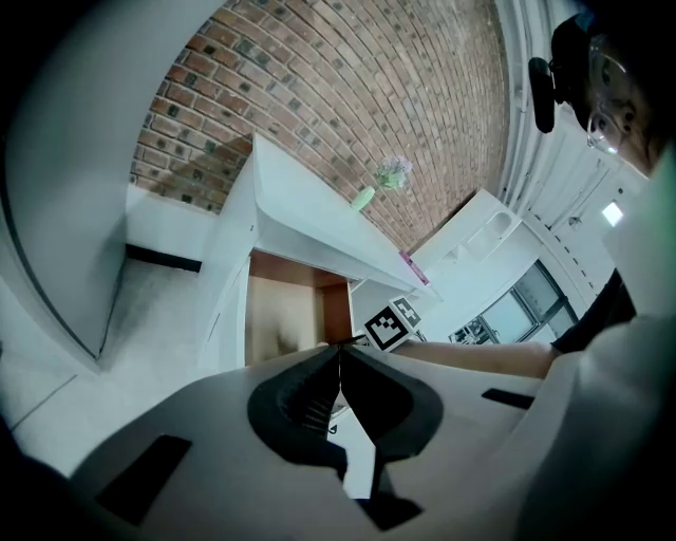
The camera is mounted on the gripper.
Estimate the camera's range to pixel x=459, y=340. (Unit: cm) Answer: 229.8 cm
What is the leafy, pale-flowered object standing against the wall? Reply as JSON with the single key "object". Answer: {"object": "plant"}
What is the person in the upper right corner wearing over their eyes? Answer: Glasses
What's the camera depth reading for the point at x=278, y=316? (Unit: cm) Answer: 37.2 cm
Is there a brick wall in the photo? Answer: Yes, there is.
